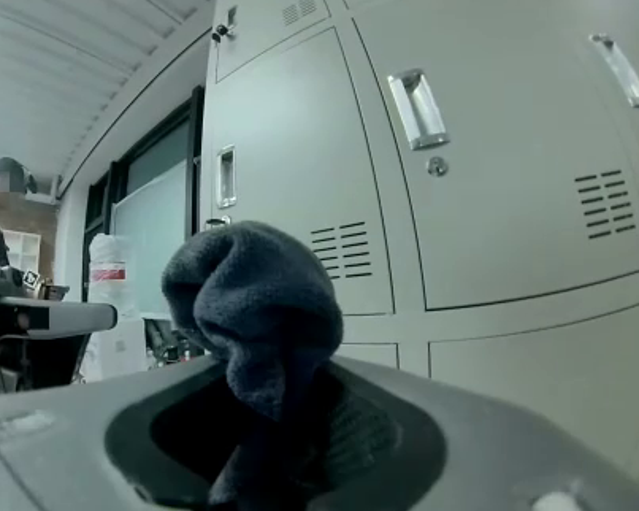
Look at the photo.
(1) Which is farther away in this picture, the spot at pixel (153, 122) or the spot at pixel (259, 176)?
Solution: the spot at pixel (153, 122)
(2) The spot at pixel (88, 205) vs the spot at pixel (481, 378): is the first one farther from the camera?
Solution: yes
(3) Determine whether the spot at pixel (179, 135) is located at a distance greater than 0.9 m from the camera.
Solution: yes
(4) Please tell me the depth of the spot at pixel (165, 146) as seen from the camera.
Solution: 1.9 m
